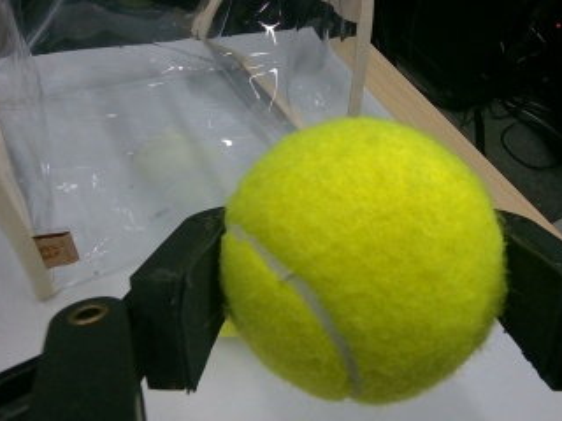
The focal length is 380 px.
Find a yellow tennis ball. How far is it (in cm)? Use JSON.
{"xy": [362, 258], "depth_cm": 6.8}
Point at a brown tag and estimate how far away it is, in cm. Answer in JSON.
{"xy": [55, 244], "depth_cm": 22.1}
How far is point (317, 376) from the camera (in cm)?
7.4
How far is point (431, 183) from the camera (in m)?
0.072
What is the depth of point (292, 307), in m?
0.071
